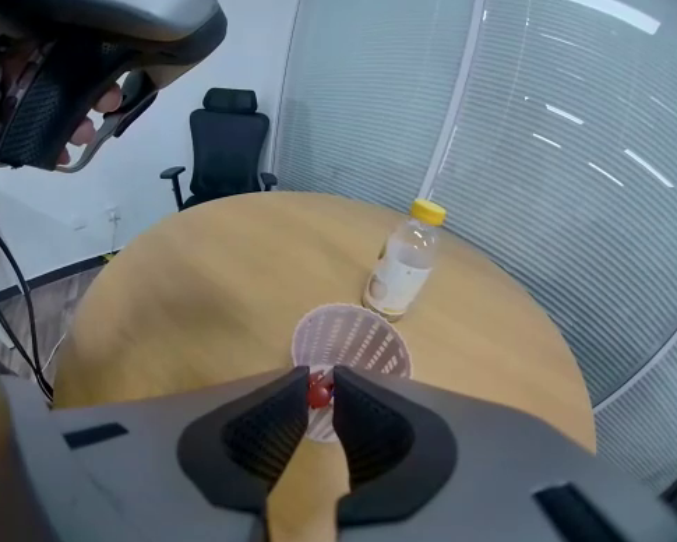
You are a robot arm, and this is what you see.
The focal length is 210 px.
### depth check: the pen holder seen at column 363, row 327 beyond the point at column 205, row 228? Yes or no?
no

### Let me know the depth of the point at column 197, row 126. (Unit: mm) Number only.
1007

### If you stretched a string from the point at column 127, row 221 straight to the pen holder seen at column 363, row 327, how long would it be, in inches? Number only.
70

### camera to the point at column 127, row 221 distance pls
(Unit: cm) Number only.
105

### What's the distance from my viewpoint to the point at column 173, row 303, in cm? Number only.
23

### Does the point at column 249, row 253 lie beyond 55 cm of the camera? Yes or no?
no

